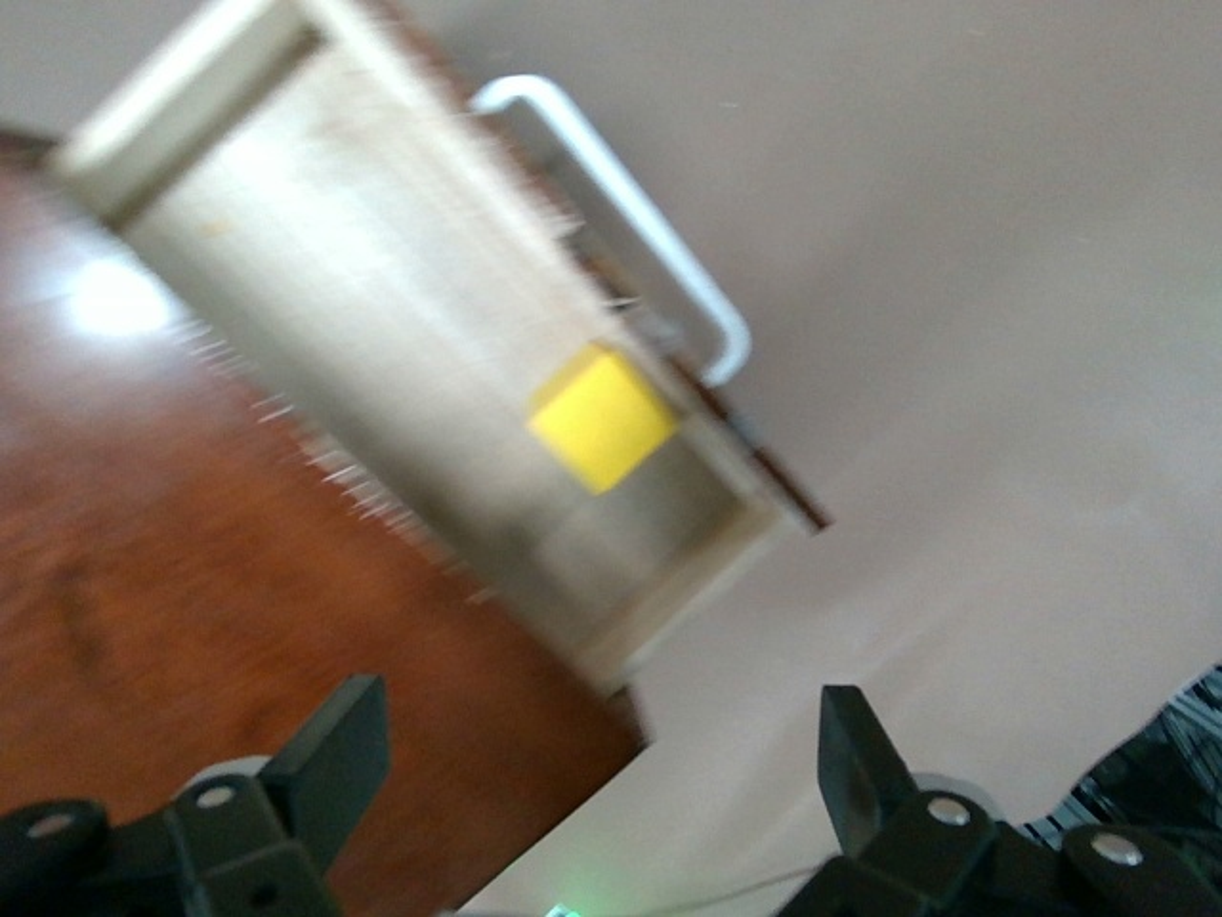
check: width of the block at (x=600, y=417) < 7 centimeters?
Yes
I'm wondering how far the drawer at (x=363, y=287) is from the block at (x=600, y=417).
I'd say 12.8 centimeters.
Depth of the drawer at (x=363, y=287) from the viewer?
The depth is 34.9 centimeters.
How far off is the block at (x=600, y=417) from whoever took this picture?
Close to 35.0 centimeters.
